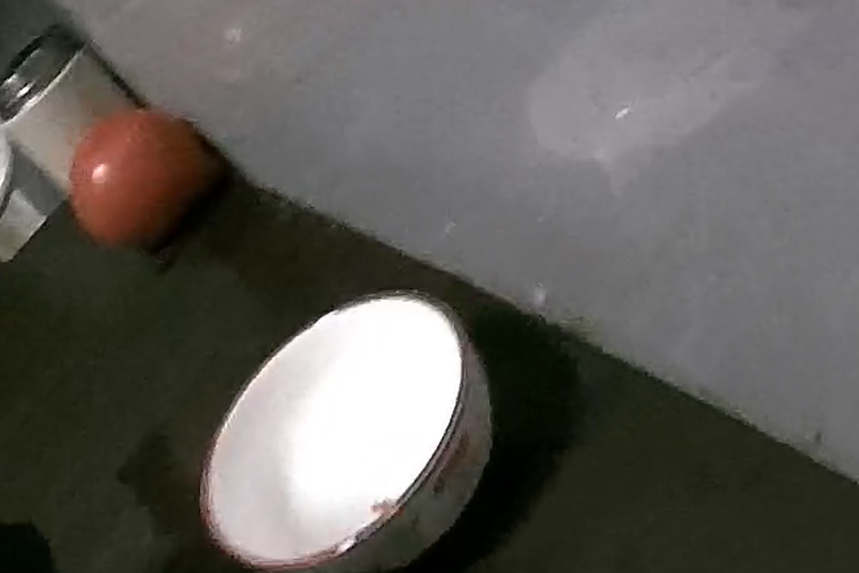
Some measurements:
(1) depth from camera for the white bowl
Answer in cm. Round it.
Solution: 28 cm
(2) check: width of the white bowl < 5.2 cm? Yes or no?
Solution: no
